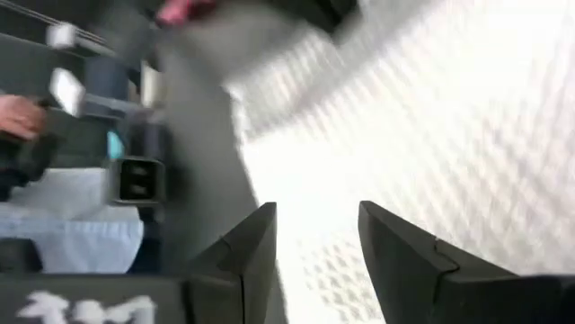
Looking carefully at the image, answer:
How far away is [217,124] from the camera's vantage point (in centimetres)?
24.1

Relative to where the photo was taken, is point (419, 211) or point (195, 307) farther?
point (419, 211)

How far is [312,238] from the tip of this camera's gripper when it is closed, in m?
0.066

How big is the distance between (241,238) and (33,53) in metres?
1.849

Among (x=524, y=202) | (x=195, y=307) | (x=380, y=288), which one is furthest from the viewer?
(x=524, y=202)

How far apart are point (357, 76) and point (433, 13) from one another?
0.045 meters

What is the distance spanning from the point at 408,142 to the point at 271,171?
0.090 m

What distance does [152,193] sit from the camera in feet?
0.919

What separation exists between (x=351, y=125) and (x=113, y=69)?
154.4 cm

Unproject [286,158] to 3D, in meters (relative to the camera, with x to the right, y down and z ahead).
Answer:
(-0.002, -0.004, 0.188)

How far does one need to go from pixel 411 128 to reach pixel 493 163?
0.037 meters

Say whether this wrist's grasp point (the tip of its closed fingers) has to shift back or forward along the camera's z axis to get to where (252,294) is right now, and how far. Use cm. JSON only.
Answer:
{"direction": "back", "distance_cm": 4.3}

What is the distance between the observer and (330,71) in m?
0.172

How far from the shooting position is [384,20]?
15.3 centimetres

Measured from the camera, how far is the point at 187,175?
265 millimetres

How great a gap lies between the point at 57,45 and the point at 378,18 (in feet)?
5.619

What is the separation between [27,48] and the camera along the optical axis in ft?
4.511

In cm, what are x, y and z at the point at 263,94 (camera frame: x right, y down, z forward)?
(-1.8, -4.9, 20.8)

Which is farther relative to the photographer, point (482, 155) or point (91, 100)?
point (91, 100)

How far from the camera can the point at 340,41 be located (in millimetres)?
169

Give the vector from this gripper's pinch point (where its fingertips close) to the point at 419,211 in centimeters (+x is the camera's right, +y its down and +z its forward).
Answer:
(4.9, 0.3, 2.3)

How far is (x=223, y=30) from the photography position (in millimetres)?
248

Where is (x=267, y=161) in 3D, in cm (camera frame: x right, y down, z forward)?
(-1.5, -0.2, 19.9)

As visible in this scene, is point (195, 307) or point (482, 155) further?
point (482, 155)

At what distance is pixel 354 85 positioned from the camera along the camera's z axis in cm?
16.0

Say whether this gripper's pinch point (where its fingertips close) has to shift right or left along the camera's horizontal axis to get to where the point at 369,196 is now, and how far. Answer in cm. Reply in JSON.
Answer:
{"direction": "right", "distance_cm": 3.1}

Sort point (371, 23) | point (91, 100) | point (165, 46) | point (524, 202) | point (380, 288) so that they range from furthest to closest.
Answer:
point (91, 100)
point (165, 46)
point (371, 23)
point (524, 202)
point (380, 288)
